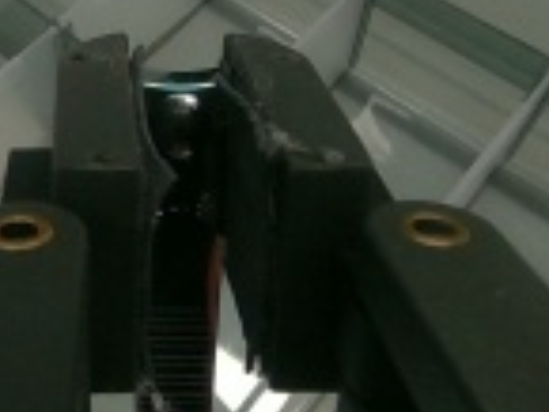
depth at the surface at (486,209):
226 mm
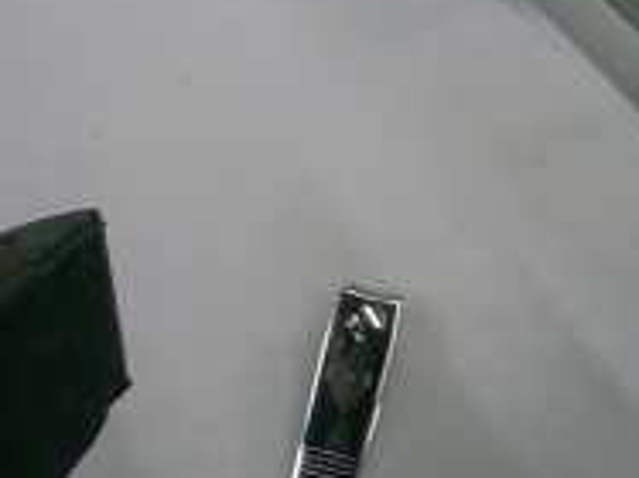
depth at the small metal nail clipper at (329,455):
128 mm
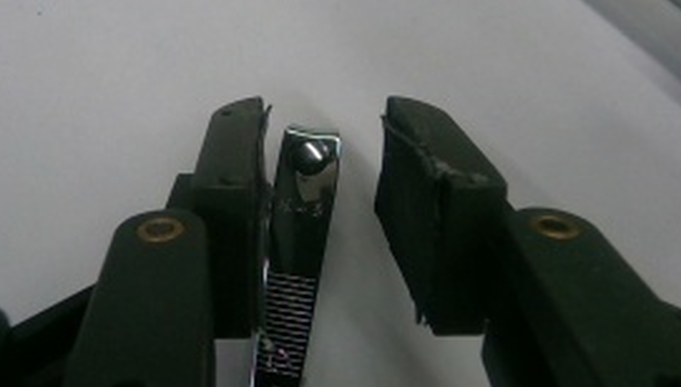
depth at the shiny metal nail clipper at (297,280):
96 mm
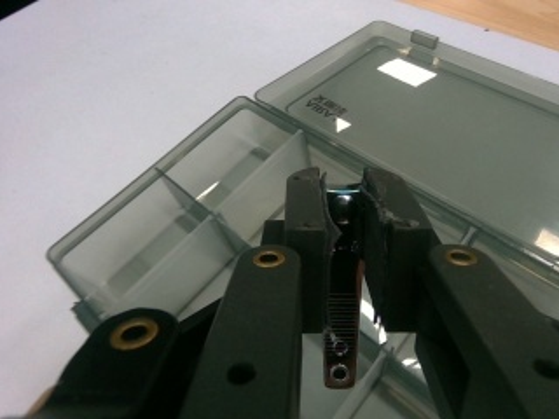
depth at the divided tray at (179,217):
224 mm
